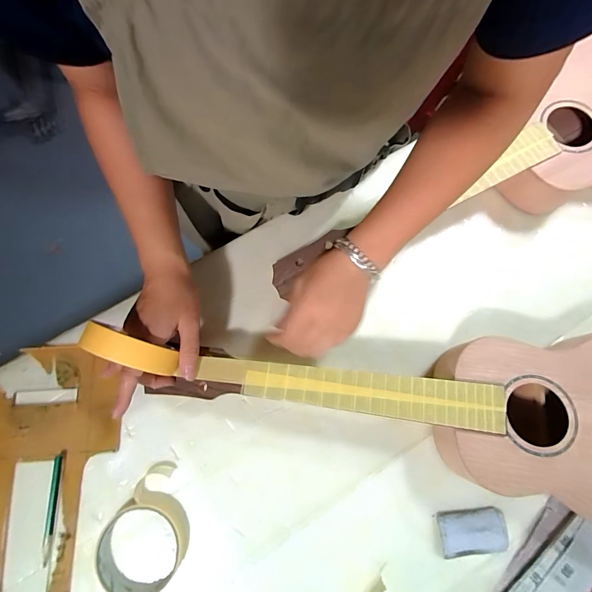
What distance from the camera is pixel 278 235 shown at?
17.81 inches

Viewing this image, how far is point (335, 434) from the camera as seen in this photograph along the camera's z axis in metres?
0.396

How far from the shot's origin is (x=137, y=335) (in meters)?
0.321

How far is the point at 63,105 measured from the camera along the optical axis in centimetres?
132.5

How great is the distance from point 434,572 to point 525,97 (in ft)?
1.515

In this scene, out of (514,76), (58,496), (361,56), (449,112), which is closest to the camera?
(361,56)

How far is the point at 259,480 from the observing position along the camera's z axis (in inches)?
14.61

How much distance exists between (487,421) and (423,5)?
33.1cm

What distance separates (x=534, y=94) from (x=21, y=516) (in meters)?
0.629

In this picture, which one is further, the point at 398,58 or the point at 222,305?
the point at 222,305

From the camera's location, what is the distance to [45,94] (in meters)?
1.250

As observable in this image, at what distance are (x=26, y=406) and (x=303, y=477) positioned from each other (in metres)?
0.324

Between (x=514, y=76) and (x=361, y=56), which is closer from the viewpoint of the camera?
(x=361, y=56)

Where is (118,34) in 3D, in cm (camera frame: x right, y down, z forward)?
(-9.1, -13.5, 17.5)

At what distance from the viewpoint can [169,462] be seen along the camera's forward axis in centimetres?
37.6

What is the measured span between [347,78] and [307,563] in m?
0.436

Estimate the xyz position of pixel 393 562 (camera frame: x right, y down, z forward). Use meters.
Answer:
(0.103, 0.281, 0.359)

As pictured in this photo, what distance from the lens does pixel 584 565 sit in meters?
0.349

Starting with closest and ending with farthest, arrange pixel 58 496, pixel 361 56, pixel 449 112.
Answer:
pixel 361 56 < pixel 449 112 < pixel 58 496

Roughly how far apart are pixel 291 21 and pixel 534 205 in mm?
438

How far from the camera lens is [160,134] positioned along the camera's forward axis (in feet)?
0.755

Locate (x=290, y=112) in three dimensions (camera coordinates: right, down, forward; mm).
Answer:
(-4, -112, 207)
